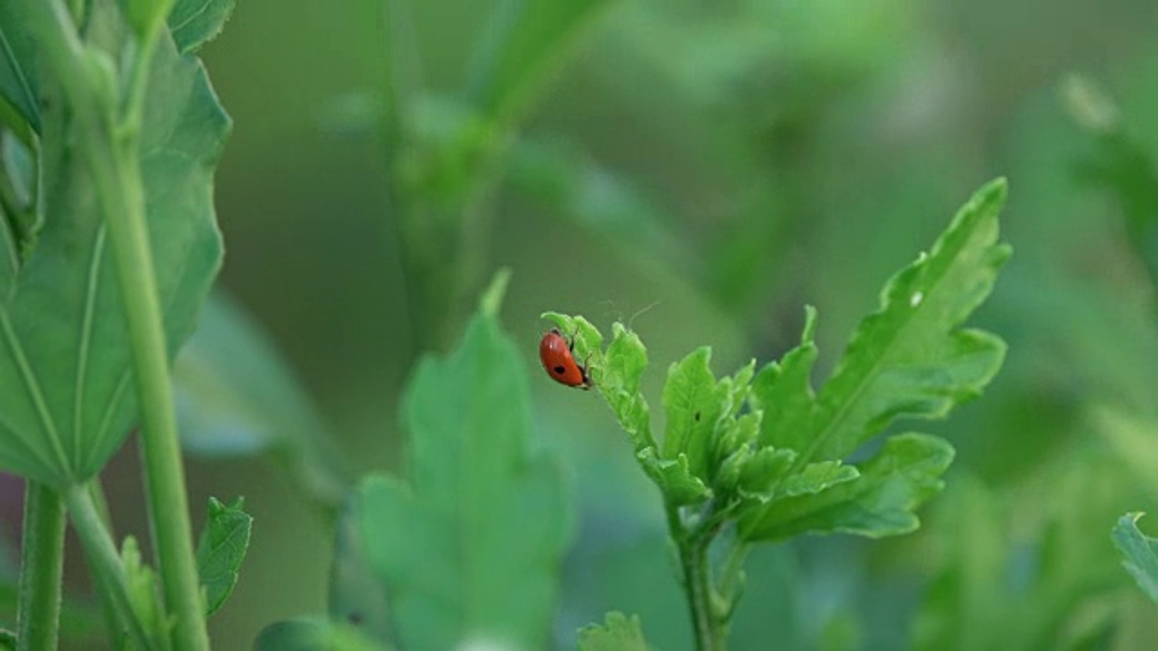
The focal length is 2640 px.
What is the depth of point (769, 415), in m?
0.217
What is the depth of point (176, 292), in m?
0.213
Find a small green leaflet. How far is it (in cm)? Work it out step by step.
Location: (885, 386)
Opposite edges: (780, 537), (1005, 187)
Span in pixels = √((1005 - 780)² + (537 - 187)²) = 416 px
Real span ≈ 3.4 cm
Distance = focal length · real span / span in pixels = 2640 · 3.4 / 416 = 21.6 cm
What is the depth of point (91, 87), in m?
0.192
